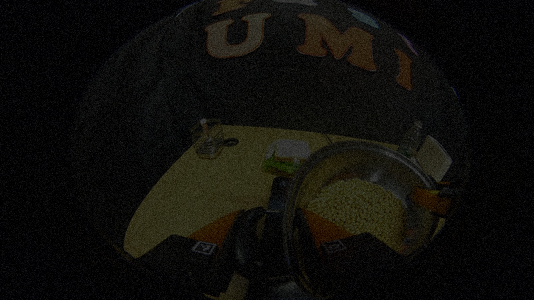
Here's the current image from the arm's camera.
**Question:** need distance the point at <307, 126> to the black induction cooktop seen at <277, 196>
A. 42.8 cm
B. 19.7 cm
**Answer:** A

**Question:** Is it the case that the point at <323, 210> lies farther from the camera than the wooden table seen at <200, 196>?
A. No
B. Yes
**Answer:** A

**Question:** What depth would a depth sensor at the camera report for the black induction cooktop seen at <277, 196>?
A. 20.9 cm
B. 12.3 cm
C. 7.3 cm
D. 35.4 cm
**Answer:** A

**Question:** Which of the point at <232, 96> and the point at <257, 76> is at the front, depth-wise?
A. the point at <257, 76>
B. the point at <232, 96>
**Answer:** A

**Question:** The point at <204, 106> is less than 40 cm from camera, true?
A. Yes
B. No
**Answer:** B

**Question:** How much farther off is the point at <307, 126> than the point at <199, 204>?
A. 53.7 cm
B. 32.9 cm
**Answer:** B

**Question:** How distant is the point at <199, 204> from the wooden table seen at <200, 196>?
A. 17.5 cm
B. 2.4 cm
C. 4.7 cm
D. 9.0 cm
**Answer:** B

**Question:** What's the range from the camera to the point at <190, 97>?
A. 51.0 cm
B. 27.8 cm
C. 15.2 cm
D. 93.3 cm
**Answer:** A

